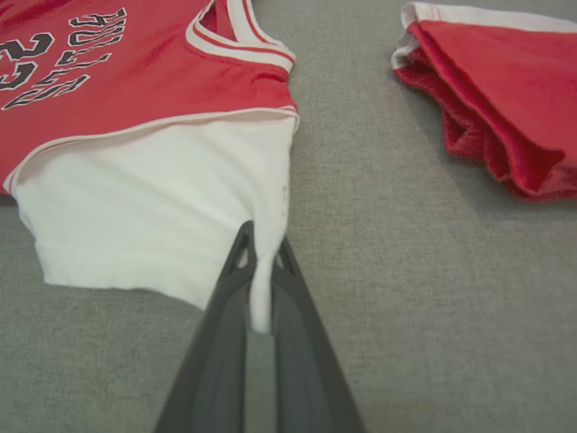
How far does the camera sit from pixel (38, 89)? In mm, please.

202 mm

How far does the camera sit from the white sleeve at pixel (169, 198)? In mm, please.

151 mm

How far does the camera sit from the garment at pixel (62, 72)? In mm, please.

212 mm

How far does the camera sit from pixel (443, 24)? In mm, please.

188 mm

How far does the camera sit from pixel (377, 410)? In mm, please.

132 mm

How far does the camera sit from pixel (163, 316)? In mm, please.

145 mm

